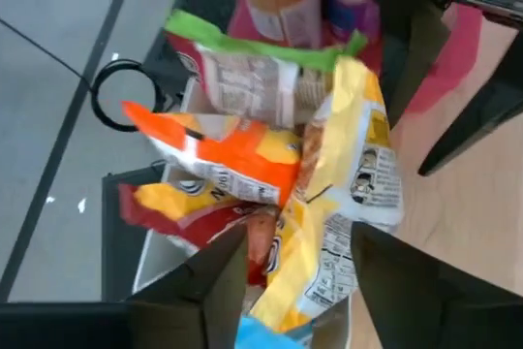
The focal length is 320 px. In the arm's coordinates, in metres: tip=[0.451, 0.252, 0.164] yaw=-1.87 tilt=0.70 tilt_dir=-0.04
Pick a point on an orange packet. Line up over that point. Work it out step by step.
Orange packet: pixel (236, 170)
Spot straight below the gripper: (301, 237)
Gap right in the picture ≈ -0.035 m
Gap up in the picture ≈ 0.039 m
Picture right, in the arm's axes = (cos(yaw), sin(yaw)) = (cos(-1.87), sin(-1.87)) = (-0.295, -0.956)
Picture up, in the arm's axes = (-sin(yaw), cos(yaw)) = (0.956, -0.295)
Move = gap right * picture right + gap up * picture up = -0.035 * (-0.295, -0.956) + 0.039 * (0.956, -0.295) = (0.048, 0.022) m
Goal = tip + move = (0.451, 0.252) + (0.048, 0.022) = (0.499, 0.274) m
Distance to move = sqrt(0.048^2 + 0.022^2) = 0.053 m
Lined up to begin with (within 0.02 m)? 0.053 >= 0.02, so no
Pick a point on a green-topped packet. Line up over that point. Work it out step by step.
Green-topped packet: pixel (257, 72)
Spot straight below the gripper: (301, 237)
Gap right in the picture ≈ -0.024 m
Gap up in the picture ≈ 0.093 m
Picture right, in the arm's axes = (cos(yaw), sin(yaw)) = (cos(-1.87), sin(-1.87)) = (-0.295, -0.956)
Picture up, in the arm's axes = (-sin(yaw), cos(yaw)) = (0.956, -0.295)
Move = gap right * picture right + gap up * picture up = -0.024 * (-0.295, -0.956) + 0.093 * (0.956, -0.295) = (0.096, -0.004) m
Goal = tip + move = (0.451, 0.252) + (0.096, -0.004) = (0.547, 0.248) m
Distance to move = sqrt(0.096^2 + (-0.004)^2) = 0.096 m
Lined up to begin with (within 0.02 m)? 0.096 >= 0.02, so no
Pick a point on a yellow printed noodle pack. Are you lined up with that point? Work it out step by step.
Yellow printed noodle pack: pixel (353, 174)
Spot straight below the gripper: (301, 237)
Gap right in the picture ≈ 0.021 m
Gap up in the picture ≈ 0.023 m
Picture right, in the arm's axes = (cos(yaw), sin(yaw)) = (cos(-1.87), sin(-1.87)) = (-0.295, -0.956)
Picture up, in the arm's axes = (-sin(yaw), cos(yaw)) = (0.956, -0.295)
Move = gap right * picture right + gap up * picture up = 0.021 * (-0.295, -0.956) + 0.023 * (0.956, -0.295) = (0.016, -0.027) m
Goal = tip + move = (0.451, 0.252) + (0.016, -0.027) = (0.467, 0.225) m
Distance to move = sqrt(0.016^2 + (-0.027)^2) = 0.031 m
Lined up (within 0.02 m)? 0.031 >= 0.02, so no
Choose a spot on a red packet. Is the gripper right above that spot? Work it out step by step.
Red packet: pixel (178, 218)
Spot straight below the gripper: (301, 237)
Gap right in the picture ≈ -0.063 m
Gap up in the picture ≈ 0.014 m
Picture right, in the arm's axes = (cos(yaw), sin(yaw)) = (cos(-1.87), sin(-1.87)) = (-0.295, -0.956)
Picture up, in the arm's axes = (-sin(yaw), cos(yaw)) = (0.956, -0.295)
Move = gap right * picture right + gap up * picture up = -0.063 * (-0.295, -0.956) + 0.014 * (0.956, -0.295) = (0.032, 0.056) m
Goal = tip + move = (0.451, 0.252) + (0.032, 0.056) = (0.483, 0.308) m
Distance to move = sqrt(0.032^2 + 0.056^2) = 0.064 m
Lined up (within 0.02 m)? 0.064 >= 0.02, so no
